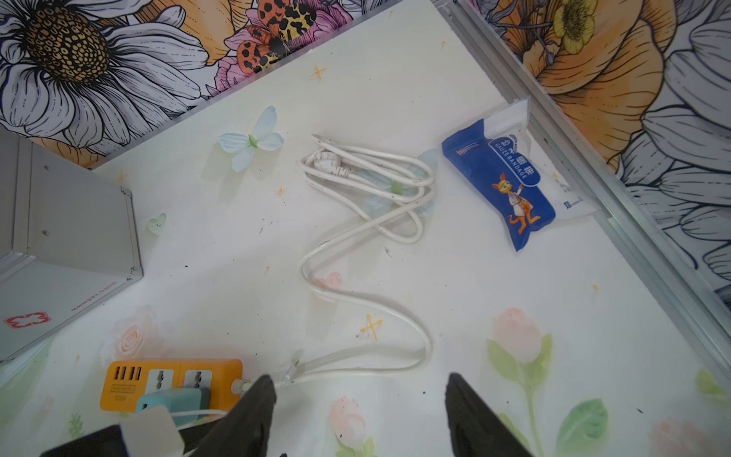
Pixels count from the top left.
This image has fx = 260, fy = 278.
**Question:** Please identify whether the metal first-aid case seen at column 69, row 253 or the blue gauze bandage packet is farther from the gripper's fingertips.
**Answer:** The metal first-aid case.

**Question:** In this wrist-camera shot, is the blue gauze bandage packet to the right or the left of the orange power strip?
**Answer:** Right.

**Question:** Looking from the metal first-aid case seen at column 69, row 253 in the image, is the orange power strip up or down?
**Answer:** Down.

